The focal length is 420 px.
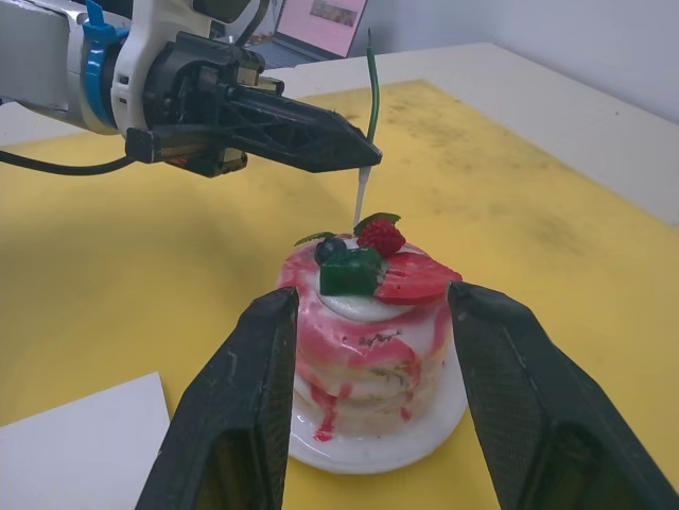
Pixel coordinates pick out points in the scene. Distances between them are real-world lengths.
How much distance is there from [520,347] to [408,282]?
0.092 meters

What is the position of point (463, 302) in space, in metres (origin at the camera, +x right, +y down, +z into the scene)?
(0.027, 0.010, 0.091)

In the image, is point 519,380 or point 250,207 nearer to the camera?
point 519,380

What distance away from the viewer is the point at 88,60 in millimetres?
180

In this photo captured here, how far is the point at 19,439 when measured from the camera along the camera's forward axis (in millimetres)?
185

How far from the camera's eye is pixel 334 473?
186 millimetres

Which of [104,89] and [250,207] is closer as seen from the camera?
[104,89]

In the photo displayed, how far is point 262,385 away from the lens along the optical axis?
0.206 ft

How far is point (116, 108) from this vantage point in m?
0.174

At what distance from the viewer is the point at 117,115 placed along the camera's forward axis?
175 mm

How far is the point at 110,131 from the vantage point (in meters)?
0.202

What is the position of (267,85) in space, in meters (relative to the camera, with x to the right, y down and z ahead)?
(-0.039, -0.090, 0.215)

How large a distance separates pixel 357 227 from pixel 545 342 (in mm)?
109

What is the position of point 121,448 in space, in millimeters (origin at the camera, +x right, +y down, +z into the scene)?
(-100, 87, 185)

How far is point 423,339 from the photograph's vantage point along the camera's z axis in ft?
0.534

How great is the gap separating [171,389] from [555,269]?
260mm

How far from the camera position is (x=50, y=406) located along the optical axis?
0.200 m

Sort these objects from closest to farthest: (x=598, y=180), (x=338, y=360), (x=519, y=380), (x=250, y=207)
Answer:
1. (x=519, y=380)
2. (x=338, y=360)
3. (x=250, y=207)
4. (x=598, y=180)

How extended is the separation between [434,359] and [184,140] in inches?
5.29

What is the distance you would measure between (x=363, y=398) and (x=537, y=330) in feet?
0.352

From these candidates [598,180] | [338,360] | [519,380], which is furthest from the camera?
[598,180]

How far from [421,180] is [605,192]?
0.169m

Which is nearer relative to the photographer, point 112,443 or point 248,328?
point 248,328
